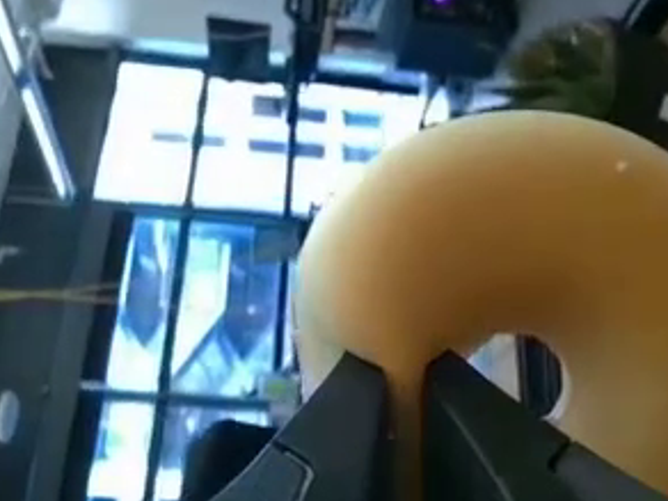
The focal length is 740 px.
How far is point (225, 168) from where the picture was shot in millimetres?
4729

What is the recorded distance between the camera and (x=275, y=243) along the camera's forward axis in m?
4.609

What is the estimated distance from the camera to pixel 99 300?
4.446m

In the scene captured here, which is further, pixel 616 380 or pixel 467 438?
pixel 616 380

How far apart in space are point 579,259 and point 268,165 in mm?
4676

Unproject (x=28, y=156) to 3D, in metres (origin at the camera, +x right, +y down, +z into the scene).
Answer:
(-1.924, -0.592, 4.701)

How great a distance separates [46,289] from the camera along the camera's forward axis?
4441mm

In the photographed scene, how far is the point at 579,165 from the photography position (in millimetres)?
113

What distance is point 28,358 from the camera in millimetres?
4306

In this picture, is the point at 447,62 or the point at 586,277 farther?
the point at 447,62

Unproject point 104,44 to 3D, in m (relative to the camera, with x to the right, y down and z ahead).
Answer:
(-1.489, -1.337, 4.841)

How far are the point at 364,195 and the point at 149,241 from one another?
460.6cm

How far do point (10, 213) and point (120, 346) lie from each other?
1.103 meters

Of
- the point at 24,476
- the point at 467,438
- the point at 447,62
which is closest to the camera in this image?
the point at 467,438

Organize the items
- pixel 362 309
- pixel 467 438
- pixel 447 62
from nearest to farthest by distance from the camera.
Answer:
1. pixel 467 438
2. pixel 362 309
3. pixel 447 62

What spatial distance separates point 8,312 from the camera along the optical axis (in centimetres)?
439.2

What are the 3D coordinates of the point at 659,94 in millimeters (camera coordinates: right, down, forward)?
(169, -81, 382)

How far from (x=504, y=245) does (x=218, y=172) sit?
4702 mm

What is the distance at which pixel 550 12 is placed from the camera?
2913mm

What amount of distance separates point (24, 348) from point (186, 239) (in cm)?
113.5

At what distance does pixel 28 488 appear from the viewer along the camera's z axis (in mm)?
4044

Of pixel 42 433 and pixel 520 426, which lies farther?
pixel 42 433

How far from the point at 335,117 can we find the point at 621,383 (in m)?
4.827
